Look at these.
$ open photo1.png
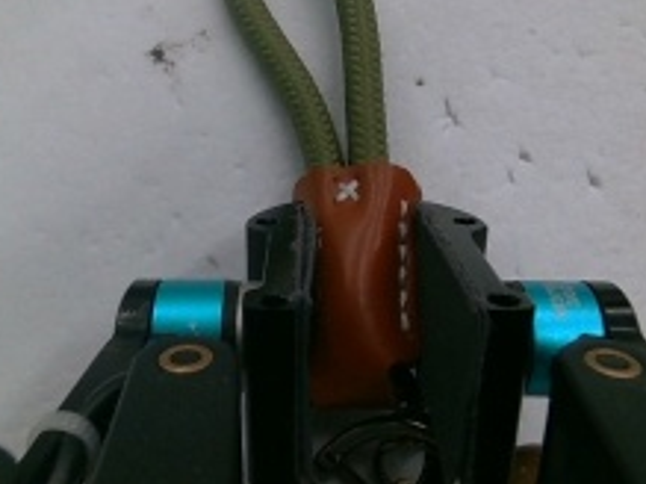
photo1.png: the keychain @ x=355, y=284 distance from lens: 9cm
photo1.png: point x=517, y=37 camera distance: 14cm
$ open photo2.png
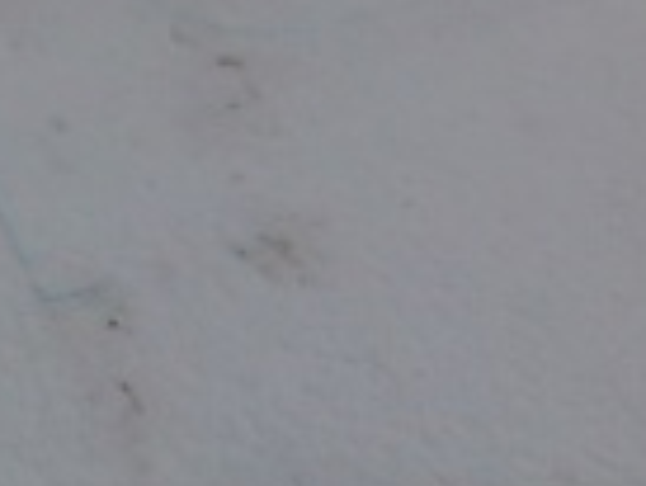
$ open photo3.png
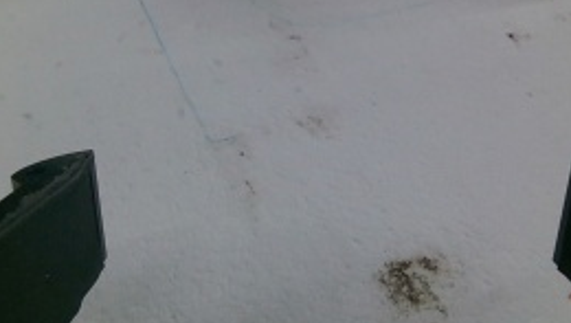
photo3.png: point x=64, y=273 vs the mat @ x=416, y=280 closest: Point x=64, y=273
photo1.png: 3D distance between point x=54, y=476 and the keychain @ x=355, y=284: 5cm
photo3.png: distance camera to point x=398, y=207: 18cm
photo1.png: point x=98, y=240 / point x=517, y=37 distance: 9cm
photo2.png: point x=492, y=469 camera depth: 17cm
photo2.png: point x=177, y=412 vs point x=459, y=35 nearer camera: Point x=177, y=412
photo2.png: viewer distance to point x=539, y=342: 19cm
